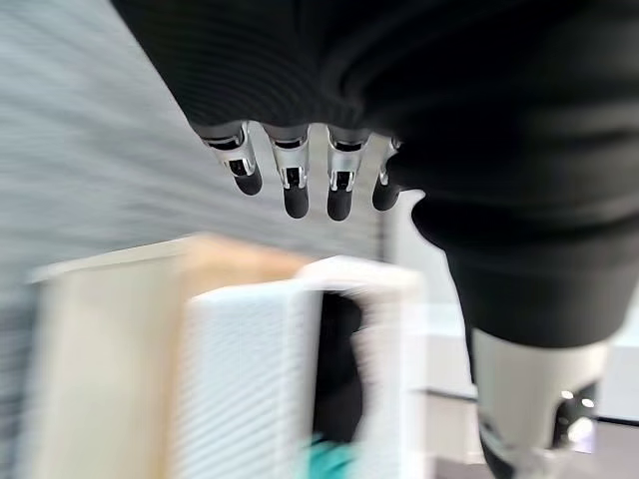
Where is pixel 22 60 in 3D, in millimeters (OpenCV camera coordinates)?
(-449, -293, 451)

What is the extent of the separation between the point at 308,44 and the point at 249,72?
1.6 cm

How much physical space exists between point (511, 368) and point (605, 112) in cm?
4.8

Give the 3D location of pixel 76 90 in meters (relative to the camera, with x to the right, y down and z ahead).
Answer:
(-0.413, -0.278, 0.514)

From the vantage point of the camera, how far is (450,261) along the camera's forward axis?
0.216 ft

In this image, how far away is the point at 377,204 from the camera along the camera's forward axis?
16.5cm

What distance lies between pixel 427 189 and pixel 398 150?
1.0cm

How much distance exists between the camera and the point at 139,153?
0.605 metres

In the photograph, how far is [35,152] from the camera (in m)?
0.471

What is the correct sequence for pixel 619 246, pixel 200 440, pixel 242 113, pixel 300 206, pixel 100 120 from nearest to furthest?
pixel 619 246, pixel 242 113, pixel 300 206, pixel 200 440, pixel 100 120

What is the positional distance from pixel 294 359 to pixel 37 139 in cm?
54.7

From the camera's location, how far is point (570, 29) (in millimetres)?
38

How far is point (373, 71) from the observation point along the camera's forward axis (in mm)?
53

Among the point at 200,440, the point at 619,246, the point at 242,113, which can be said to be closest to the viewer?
the point at 619,246

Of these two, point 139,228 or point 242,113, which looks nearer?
point 242,113

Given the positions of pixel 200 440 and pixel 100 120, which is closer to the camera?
pixel 200 440

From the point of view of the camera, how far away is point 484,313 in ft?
0.208

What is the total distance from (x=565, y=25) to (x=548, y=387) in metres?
0.061

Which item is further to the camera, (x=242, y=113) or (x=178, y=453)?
(x=178, y=453)

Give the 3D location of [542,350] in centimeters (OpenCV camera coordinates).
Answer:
(4.1, 1.8, 5.9)

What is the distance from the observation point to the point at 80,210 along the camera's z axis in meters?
0.524

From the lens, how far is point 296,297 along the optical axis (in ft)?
0.763

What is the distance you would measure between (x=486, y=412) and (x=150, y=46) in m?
0.108
